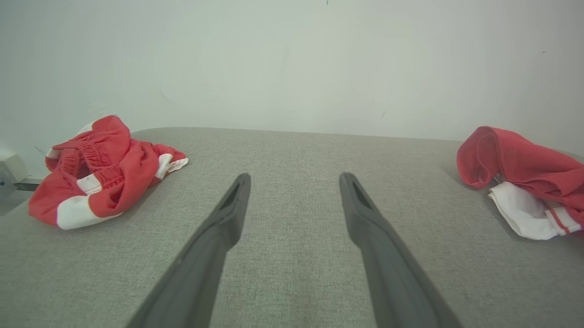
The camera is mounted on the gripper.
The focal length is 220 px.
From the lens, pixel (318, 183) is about 286mm away.
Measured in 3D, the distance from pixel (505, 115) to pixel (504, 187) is 499mm.
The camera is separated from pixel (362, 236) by 80mm.
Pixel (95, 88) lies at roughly 580mm from the camera.
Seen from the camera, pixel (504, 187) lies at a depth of 266mm.
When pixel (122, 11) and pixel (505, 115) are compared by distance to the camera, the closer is pixel (122, 11).
